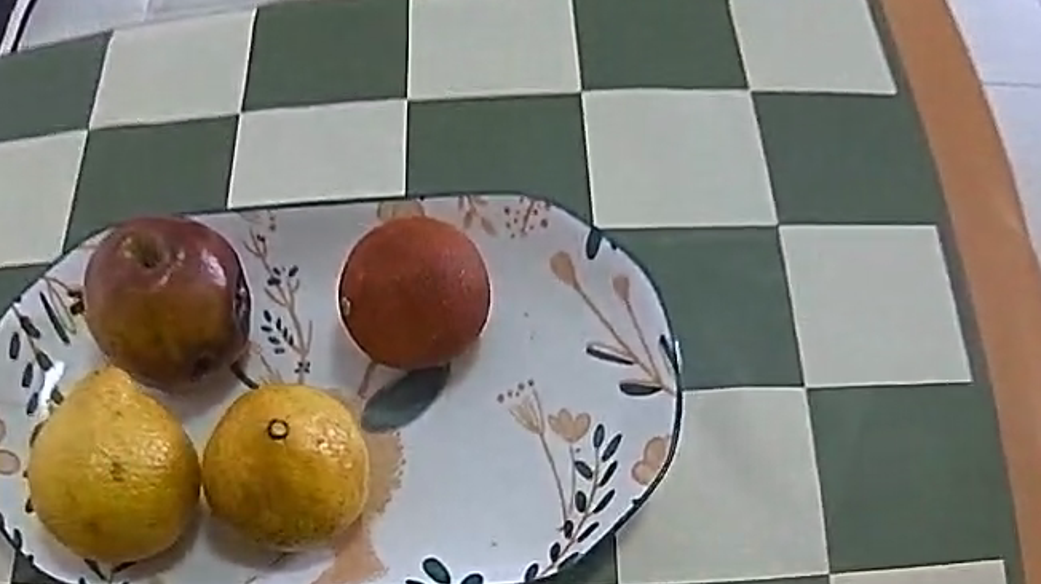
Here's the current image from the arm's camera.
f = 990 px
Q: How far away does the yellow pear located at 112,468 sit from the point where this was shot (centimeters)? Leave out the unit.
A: 31.2
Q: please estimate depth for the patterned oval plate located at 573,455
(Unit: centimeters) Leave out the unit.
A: 36.1
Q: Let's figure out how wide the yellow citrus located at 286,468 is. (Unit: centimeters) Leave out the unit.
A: 5.7
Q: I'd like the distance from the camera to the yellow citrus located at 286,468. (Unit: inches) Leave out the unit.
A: 12.4
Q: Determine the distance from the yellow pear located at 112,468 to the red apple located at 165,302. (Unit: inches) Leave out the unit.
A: 2.5
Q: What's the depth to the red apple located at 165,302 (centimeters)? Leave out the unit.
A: 34.0
